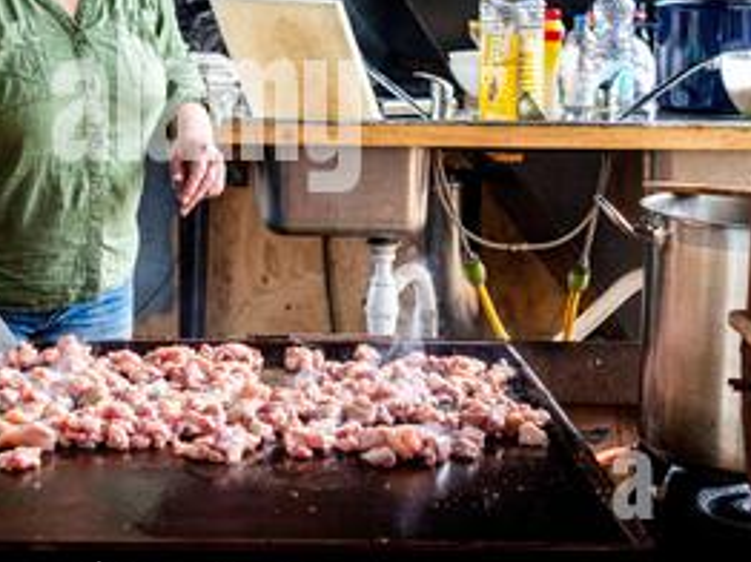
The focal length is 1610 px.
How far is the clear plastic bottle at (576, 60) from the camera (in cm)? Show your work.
Edge pixels: (576, 14), (581, 119)
Physical size ≈ 28.5 cm
Apparent size = sqrt((581 - 576)^2 + (119 - 14)^2) = 105 px
Distance = focal length * physical size / apparent size = 1610 * 28.5 / 105 = 437.0 cm
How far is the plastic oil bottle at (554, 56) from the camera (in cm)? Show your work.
Edge pixels: (554, 6), (554, 116)
Physical size ≈ 29.6 cm
Apparent size = 116 - 6 = 110 px
Distance = focal length * physical size / apparent size = 1610 * 29.6 / 110 = 433.2 cm
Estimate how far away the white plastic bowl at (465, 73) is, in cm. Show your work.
Edge pixels: (471, 49), (471, 98)
Physical size ≈ 14.0 cm
Apparent size = 98 - 49 = 49 px
Distance = focal length * physical size / apparent size = 1610 * 14.0 / 49 = 460.0 cm
